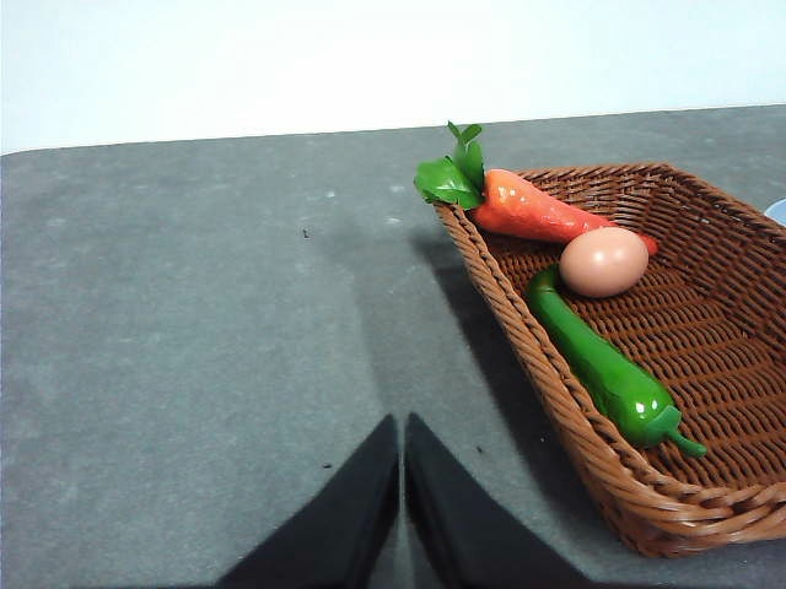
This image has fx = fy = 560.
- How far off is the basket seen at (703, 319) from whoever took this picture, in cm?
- 36.0 centimeters.
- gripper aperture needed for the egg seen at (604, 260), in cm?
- 5.4 centimeters.
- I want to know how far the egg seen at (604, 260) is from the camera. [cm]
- 35.2 centimeters.
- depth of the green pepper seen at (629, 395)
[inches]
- 10.1 inches.
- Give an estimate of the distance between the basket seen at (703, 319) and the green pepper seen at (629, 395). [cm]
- 13.9 centimeters.
